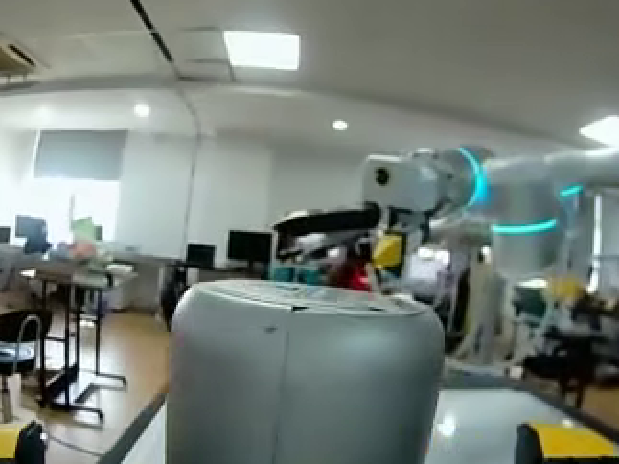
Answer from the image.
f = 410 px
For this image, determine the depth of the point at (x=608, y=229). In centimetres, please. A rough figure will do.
401 centimetres from the camera.
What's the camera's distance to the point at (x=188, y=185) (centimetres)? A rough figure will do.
Estimated at 466 centimetres.
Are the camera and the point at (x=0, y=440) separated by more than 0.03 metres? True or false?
true
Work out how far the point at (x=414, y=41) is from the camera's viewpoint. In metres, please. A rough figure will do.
Its depth is about 2.78 metres.
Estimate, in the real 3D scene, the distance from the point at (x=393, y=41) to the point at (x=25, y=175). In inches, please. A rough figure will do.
Around 194 inches.
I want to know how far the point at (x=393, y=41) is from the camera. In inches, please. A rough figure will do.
About 111 inches from the camera.
